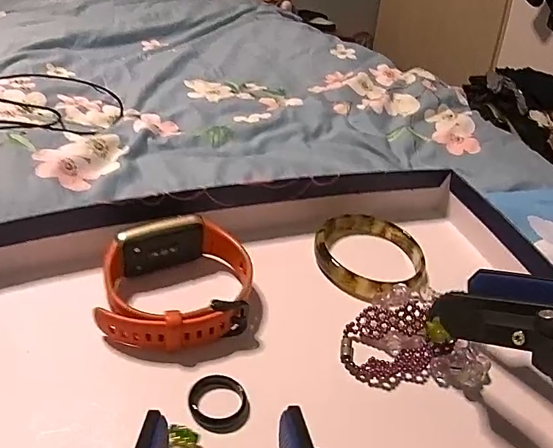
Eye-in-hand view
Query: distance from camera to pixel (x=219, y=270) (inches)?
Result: 8.7 in
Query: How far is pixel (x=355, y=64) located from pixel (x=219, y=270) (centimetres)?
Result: 79.2 cm
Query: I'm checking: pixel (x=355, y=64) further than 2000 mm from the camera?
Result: no
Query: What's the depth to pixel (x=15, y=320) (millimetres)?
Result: 176 mm
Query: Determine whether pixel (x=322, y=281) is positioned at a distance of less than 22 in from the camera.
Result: yes
